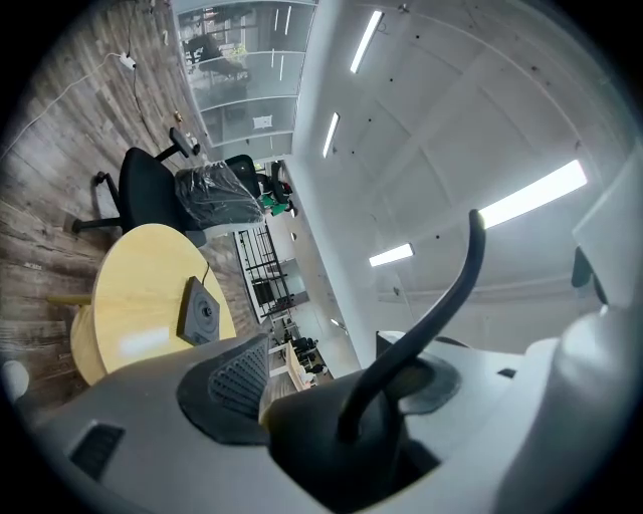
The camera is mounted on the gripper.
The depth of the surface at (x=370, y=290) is 441.2 centimeters.
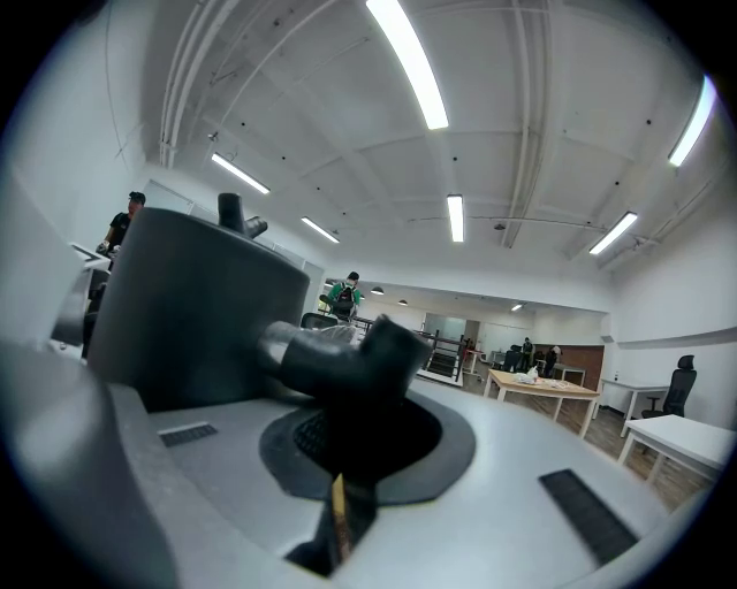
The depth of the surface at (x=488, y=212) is 287.7 centimeters.
